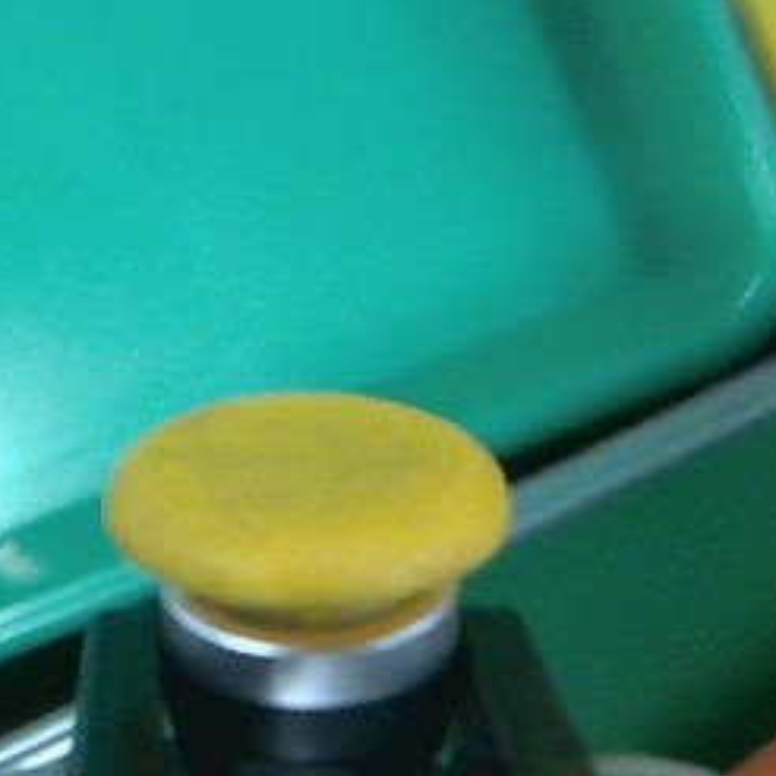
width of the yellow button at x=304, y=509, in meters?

0.04m

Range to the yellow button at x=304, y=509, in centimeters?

13cm

